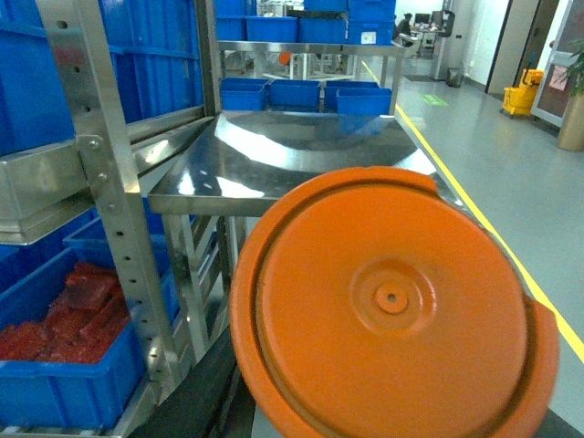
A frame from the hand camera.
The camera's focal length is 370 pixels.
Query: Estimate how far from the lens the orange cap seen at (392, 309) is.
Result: approximately 2.6 inches
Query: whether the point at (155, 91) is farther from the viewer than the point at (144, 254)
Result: yes
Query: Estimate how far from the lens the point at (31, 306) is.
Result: approximately 35.6 inches
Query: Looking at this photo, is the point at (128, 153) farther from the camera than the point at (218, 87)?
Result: no
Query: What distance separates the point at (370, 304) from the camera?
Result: approximately 2.6 inches
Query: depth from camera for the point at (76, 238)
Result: approximately 43.3 inches
